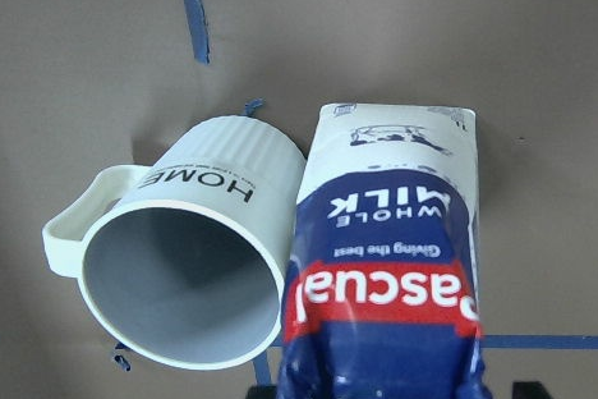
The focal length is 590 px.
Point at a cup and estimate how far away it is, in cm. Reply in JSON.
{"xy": [175, 248], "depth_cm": 30.1}
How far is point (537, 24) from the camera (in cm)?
26.5
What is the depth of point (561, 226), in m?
0.312
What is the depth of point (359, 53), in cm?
27.9
